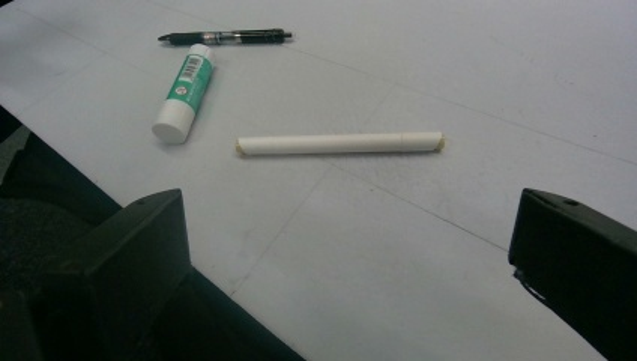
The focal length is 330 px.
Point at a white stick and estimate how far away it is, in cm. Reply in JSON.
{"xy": [398, 142], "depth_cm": 22.0}
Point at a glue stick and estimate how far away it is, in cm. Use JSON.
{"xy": [172, 127], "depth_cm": 24.6}
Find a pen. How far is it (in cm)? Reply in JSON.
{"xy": [271, 35], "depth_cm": 31.2}
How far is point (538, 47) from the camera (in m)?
0.26
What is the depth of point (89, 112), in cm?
30.5
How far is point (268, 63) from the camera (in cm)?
30.2
